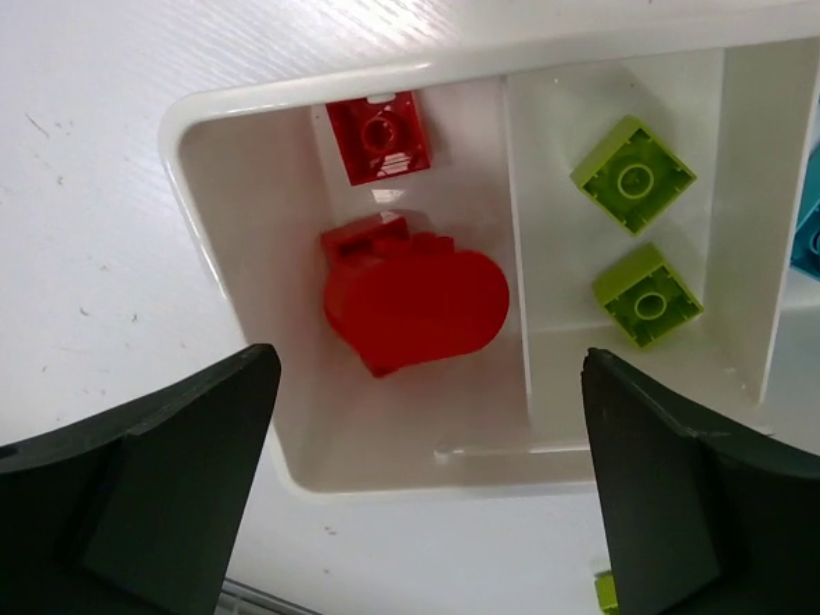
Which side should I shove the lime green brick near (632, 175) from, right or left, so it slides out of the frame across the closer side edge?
left
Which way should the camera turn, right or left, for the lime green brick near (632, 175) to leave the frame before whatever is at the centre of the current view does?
left
